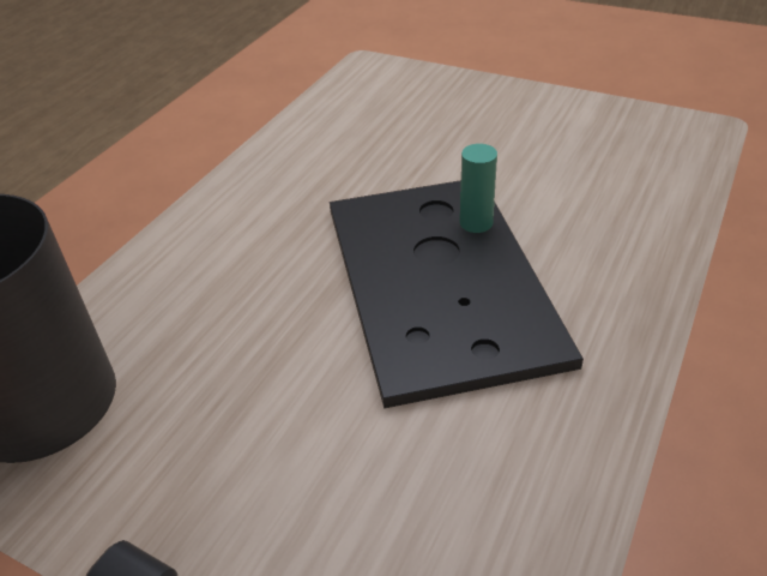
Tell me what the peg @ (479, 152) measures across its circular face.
2.6 centimetres
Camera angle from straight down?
48°
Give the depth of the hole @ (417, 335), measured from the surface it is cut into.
0.4 centimetres
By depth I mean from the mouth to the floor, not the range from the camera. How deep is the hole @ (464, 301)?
0.6 centimetres
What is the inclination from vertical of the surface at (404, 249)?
90°
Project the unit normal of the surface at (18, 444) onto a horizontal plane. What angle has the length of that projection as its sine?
90°
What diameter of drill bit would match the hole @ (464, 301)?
0.9 centimetres
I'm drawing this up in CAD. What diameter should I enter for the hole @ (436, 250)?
3.4 centimetres
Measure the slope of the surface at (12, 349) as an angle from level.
90°
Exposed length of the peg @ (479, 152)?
6.2 centimetres
